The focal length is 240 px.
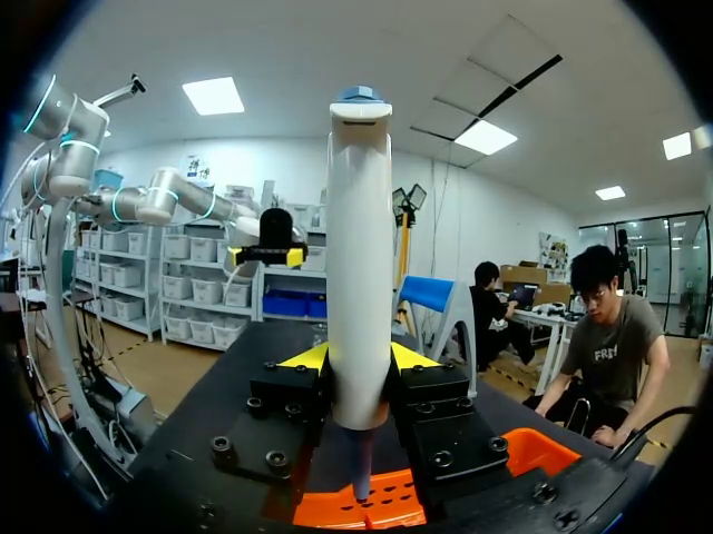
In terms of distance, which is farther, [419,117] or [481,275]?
[419,117]

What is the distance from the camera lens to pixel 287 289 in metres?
2.62

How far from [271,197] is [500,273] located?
319.8 centimetres

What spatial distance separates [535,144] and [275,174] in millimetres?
3223

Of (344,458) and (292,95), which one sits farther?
(292,95)

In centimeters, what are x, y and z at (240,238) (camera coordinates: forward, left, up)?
(56.4, 32.1, 5.7)

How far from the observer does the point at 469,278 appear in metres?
3.09

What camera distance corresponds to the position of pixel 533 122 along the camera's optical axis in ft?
5.42

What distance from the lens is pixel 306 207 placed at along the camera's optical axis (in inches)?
87.92

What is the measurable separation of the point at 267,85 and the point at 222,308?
2.20 meters

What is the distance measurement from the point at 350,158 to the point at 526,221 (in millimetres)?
4454

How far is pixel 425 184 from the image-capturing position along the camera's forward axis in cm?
298.6

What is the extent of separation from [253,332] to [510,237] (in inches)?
151.00

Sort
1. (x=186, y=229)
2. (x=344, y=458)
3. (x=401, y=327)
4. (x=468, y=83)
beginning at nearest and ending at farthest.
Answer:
(x=344, y=458) < (x=401, y=327) < (x=468, y=83) < (x=186, y=229)

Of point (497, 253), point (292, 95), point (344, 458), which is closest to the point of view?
point (344, 458)

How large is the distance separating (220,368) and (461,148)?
3194mm

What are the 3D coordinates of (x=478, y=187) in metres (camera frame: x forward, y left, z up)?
(3.177, -1.800, 1.115)

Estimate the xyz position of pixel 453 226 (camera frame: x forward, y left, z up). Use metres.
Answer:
(3.058, -1.281, 0.465)

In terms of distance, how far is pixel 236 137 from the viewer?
2490 mm

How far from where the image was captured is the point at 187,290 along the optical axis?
2.00m

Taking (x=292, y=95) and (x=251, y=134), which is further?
(x=251, y=134)

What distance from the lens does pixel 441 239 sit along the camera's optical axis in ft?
9.88

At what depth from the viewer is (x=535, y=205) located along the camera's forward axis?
345.4 centimetres
